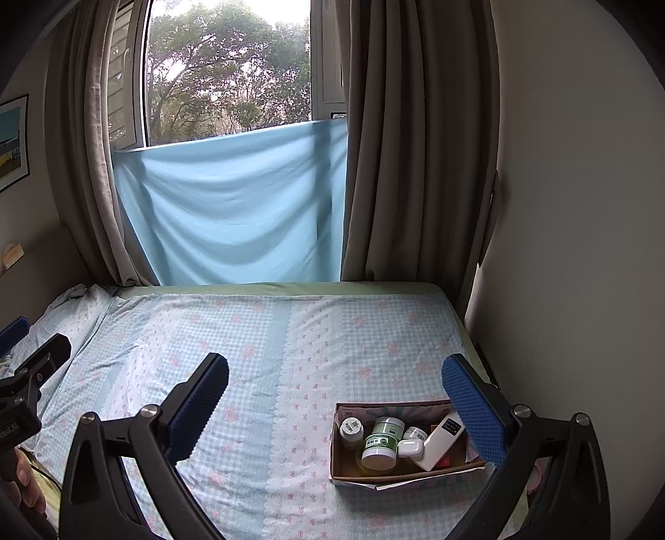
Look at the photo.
How far from the camera would you say the blue cloth at pixel [233, 207] is?
A) 1.057 m
B) 1.681 m
C) 2.674 m
A) 1.057 m
How far from the camera would you say the small white bottle at pixel [351, 430] is?
A) 0.439 m
B) 0.245 m
C) 0.136 m
A) 0.439 m
How far from the camera would you say the shallow cardboard box at pixel [344, 469] is?
A) 1.482 m
B) 0.813 m
C) 0.446 m
D) 0.244 m
C) 0.446 m
How far from the camera would you say the white remote at pixel [440, 435] is?
A) 0.439 m
B) 1.979 m
C) 0.932 m
D) 4.201 m
A) 0.439 m
How far from the camera would you say the surface at [242, 148] is?
A) 0.915 m
B) 1.722 m
A) 0.915 m
How far from the camera would you say the bed at pixel [270, 332] is?
A) 0.799 m
B) 0.156 m
C) 0.269 m
D) 0.463 m
A) 0.799 m
What is the distance between the camera and the surface at [338, 128]?
A) 0.236 m
B) 0.882 m
C) 0.457 m
D) 0.122 m
B) 0.882 m
Give the depth of the green-labelled white jar at pixel [380, 442] relative to the camera.
A) 0.419 m
B) 0.282 m
C) 0.190 m
D) 0.128 m
A) 0.419 m
